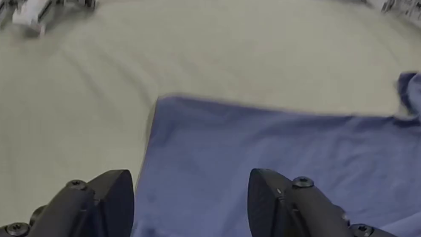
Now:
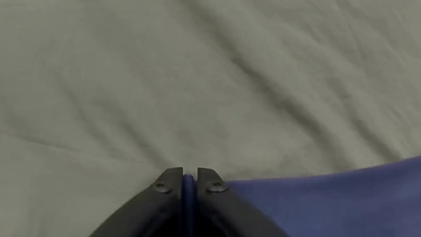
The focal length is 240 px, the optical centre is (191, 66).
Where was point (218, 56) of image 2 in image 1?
[161, 133]
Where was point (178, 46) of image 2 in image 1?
[143, 126]
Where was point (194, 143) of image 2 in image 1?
[142, 168]
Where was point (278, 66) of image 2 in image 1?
[189, 140]
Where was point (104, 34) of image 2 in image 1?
[107, 115]
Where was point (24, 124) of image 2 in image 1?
[61, 150]
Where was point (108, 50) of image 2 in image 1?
[109, 123]
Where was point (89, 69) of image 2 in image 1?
[99, 130]
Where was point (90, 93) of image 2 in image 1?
[98, 141]
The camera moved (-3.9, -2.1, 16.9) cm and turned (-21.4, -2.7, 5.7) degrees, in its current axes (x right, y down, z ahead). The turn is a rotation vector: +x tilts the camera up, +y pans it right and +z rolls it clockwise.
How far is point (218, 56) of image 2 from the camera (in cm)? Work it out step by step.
Same point in image 1: (161, 133)
Lens distortion: small
Corrected for the turn = (161, 133) rotated by (21.4, 2.7, -5.7) degrees = (175, 44)
Parallax in x = 175 - 218 = -43 px
Pixels from centre = 175 - 191 = -16 px
Depth = (focal length * move right - pixels from centre * move ahead) / parallax = (240 * (-3.9) - (-16) * 16.9) / (-43) = (-936 - (-270.4)) / (-43) = -665.6 / (-43) = 15.5 cm
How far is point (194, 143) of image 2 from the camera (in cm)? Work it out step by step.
Same point in image 1: (142, 168)
Lens distortion: too large to triangulate
Depth ≈ 12.1 cm
